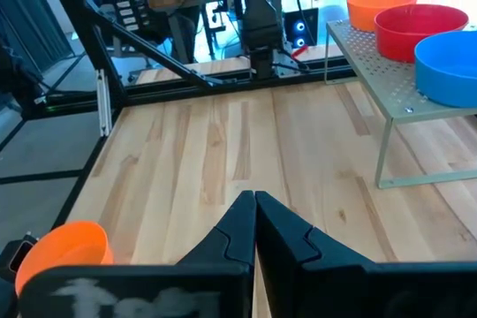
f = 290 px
(1) How much more must the gripper move forward for its fingers to be level with the blue bowl at (465, 58)? (in centimetres)
Solution: 29.2cm
(2) What three-part shift, in the hand's frame, reaches the orange bowl at (73, 246)? (in centimetres)
Solution: left by 25.1cm, down by 22.1cm, forward by 26.0cm
(3) Which side of the fingers is the blue bowl at (465, 58) on, and how far over? (in centimetres)
Solution: right by 28.9cm
(4) Operator here: in the gripper camera, should I jog up or down to aim at the blue bowl at (465, 58)?
Solution: up
